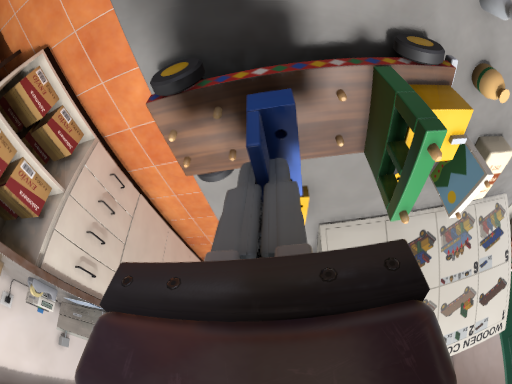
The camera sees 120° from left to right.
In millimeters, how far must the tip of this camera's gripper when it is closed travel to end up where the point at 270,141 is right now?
26

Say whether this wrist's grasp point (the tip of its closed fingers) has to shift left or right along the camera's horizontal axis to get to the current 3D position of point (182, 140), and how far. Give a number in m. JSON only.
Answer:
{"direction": "left", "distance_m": 0.067}

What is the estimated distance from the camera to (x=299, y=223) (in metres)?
0.09

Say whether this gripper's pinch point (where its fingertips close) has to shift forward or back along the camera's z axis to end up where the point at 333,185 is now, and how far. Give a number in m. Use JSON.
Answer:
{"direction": "forward", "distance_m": 0.145}

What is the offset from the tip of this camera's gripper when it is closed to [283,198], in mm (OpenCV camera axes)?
(5, 11, -46)

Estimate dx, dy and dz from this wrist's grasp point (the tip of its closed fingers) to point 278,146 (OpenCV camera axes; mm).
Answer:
(6, -19, -11)

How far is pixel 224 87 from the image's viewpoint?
0.503ft

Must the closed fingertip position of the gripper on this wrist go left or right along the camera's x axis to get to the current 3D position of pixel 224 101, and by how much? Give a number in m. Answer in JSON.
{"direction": "left", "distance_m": 0.029}

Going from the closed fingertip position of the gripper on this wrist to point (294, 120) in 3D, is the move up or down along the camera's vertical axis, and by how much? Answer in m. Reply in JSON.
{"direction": "up", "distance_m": 0.031}

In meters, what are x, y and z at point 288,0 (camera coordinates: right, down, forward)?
(0.023, -0.136, 0.135)

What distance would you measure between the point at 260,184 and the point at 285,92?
0.176 feet

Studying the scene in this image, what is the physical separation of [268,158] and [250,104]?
0.107 feet

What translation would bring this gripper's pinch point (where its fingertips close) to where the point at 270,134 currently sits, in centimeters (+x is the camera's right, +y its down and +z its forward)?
(0.1, -2.5, -1.8)

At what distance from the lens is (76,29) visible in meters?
0.72

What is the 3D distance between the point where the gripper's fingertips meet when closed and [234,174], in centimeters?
13.3

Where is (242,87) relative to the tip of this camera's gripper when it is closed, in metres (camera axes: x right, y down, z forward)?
(-0.016, -0.062, 0.000)

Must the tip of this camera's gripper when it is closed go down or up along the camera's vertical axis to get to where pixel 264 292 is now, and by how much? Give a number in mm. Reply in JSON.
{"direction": "down", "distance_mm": 33}

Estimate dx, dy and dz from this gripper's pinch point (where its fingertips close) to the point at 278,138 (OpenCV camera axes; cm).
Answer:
(0.6, -2.3, -1.5)

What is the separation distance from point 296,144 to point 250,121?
1.46 inches

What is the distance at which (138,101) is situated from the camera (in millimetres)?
1088
